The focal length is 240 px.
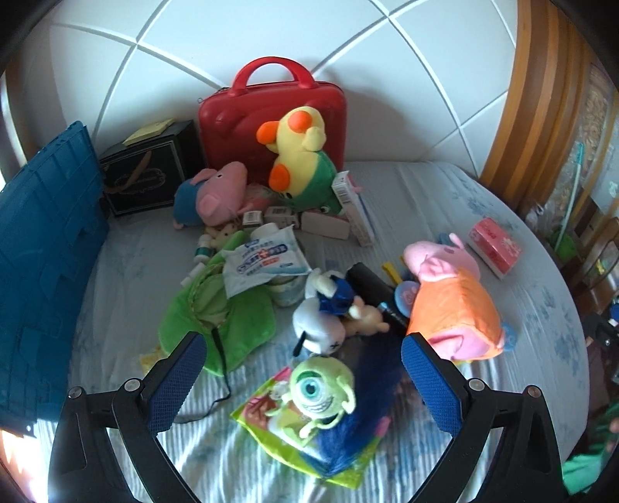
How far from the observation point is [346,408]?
19.1cm

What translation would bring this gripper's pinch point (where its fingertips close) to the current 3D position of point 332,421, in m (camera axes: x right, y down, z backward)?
(0.026, 0.117, -0.063)

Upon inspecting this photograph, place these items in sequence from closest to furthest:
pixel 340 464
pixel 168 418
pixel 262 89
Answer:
1. pixel 168 418
2. pixel 340 464
3. pixel 262 89

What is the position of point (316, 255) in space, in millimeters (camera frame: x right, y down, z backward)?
(18, -14, -396)

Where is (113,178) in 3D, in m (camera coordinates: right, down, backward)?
(-0.452, -0.203, -0.400)

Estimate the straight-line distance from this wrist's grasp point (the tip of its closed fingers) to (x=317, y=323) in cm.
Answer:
13.0

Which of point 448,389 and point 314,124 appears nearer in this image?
point 448,389

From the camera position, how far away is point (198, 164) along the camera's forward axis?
486 millimetres

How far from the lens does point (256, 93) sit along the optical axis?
13.31 inches

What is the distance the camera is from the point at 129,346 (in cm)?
28.3

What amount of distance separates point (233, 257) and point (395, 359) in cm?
24.3

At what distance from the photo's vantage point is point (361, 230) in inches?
14.87

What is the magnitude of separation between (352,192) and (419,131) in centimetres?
44.3

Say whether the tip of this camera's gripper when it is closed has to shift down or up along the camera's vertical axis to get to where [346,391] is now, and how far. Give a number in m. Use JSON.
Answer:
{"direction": "down", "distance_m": 0.081}

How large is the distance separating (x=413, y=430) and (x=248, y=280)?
28.5cm

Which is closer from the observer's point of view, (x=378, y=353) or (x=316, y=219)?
(x=378, y=353)

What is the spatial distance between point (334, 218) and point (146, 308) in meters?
0.350

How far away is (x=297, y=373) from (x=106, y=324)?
1.171 ft

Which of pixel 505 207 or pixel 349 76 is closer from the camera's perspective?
pixel 349 76

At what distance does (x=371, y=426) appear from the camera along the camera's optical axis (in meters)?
0.199

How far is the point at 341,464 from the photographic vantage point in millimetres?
172

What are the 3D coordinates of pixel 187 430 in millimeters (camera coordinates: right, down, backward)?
(-151, 212, -222)

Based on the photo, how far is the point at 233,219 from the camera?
39.1 centimetres

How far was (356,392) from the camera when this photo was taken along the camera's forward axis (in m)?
0.223

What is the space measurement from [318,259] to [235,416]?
0.266 metres

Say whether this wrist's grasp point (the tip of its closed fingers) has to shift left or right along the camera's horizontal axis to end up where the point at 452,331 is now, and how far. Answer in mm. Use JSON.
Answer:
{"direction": "right", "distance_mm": 140}

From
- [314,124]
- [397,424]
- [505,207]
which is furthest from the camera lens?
[505,207]
